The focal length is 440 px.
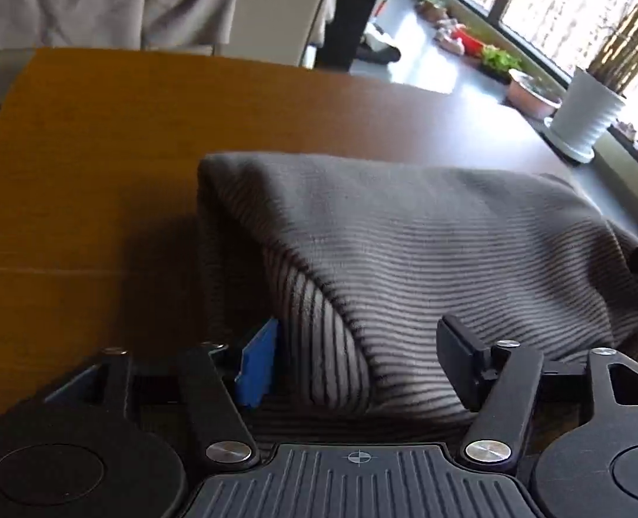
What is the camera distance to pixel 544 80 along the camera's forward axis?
227.4 centimetres

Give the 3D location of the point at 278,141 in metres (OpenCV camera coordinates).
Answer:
(-0.032, -0.089, 0.328)

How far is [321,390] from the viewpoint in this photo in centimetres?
13.8

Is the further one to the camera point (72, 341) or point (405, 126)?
point (405, 126)

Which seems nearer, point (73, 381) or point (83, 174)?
point (73, 381)

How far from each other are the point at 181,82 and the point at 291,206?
0.750 ft

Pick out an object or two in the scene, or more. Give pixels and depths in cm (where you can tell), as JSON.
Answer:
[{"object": "grey striped garment", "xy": [415, 253]}, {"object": "wooden table", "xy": [92, 159], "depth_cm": 25.9}, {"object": "white potted plant", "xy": [586, 118], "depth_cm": 169.0}]

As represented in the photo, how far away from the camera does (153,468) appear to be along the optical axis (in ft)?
0.20

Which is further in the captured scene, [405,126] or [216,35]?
[216,35]

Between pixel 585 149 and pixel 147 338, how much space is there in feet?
7.13

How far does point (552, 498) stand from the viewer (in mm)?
50

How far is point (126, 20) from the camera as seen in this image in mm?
822

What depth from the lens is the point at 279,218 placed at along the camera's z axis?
0.19 m

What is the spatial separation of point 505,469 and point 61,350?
0.19 meters

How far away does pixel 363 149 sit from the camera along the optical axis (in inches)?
13.99

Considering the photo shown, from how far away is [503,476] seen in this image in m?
0.06

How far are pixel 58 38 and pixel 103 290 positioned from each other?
935mm

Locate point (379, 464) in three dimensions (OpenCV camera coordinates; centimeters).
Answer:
(0.8, 3.1, 6.0)
